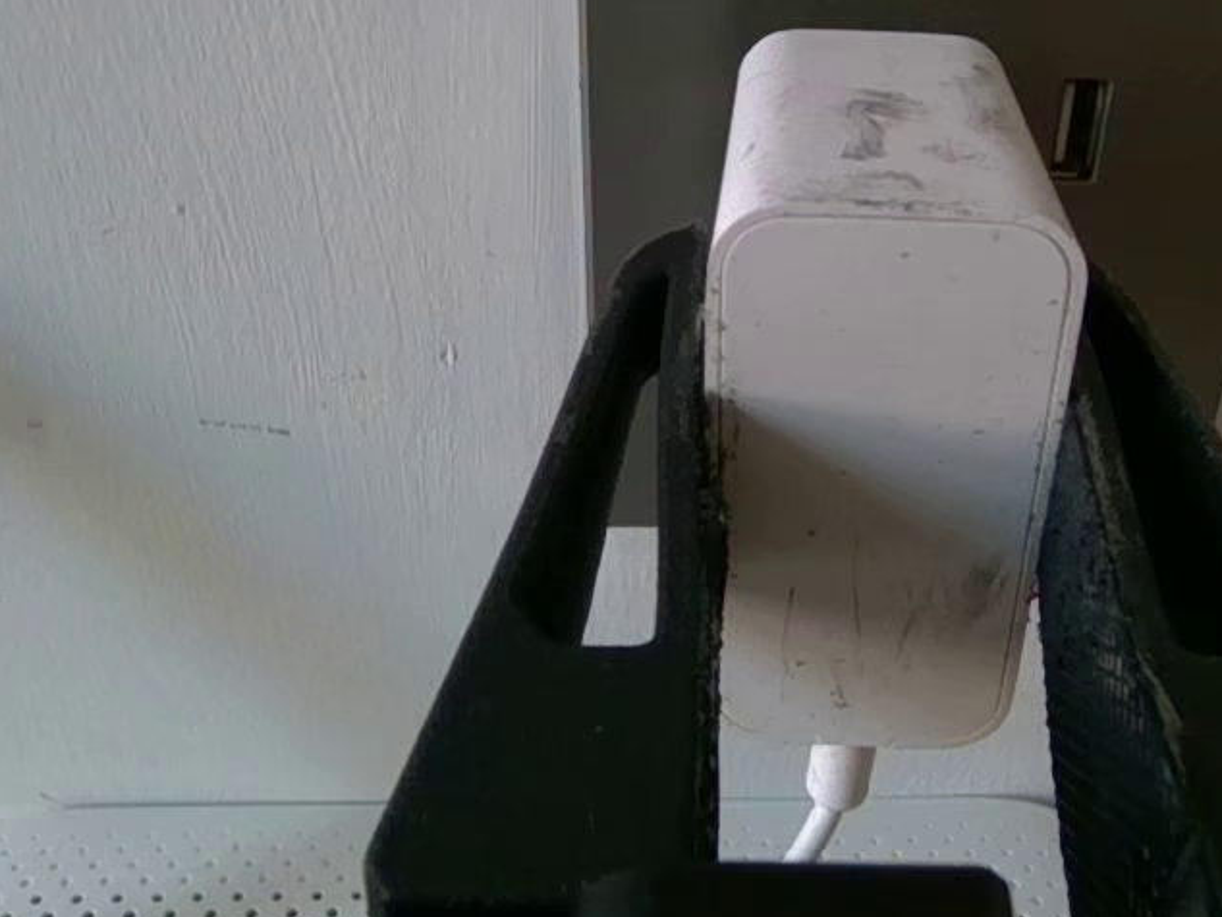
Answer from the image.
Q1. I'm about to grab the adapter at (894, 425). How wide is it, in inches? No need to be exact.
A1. The adapter at (894, 425): about 1 in.

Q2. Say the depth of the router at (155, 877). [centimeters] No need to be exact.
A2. Depth: 21 cm.

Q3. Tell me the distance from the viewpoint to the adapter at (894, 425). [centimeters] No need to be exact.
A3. It's about 10 cm away.

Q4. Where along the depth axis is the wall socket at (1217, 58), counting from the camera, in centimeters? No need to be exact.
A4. Approximately 15 cm.

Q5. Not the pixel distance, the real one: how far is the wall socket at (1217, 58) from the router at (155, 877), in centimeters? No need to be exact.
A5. About 21 cm, straight-line.

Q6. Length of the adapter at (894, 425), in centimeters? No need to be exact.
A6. Around 7 cm long.

